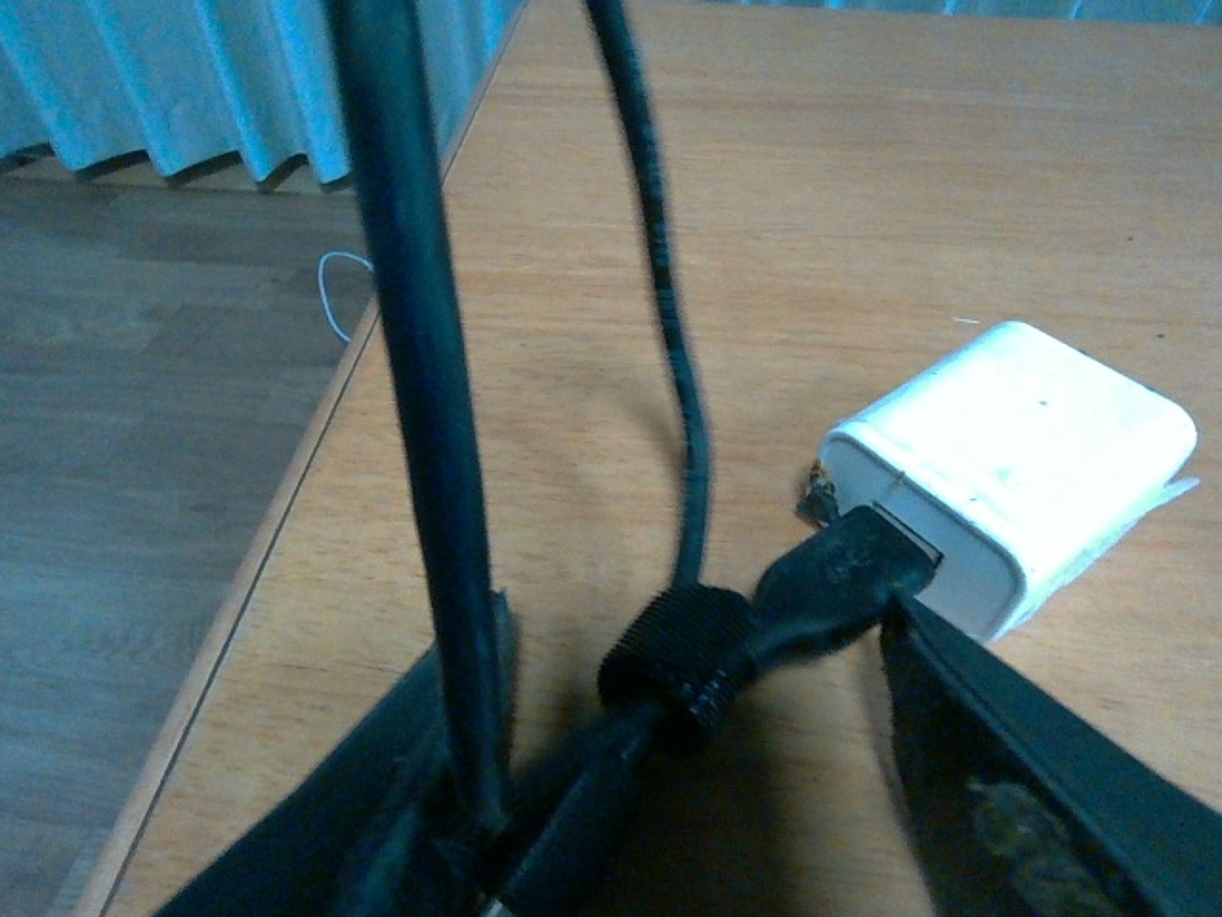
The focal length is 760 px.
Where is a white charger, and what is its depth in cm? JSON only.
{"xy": [1020, 453], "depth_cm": 11.1}
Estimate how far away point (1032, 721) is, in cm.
7.0
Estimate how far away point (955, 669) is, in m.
0.079
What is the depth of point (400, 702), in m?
0.075
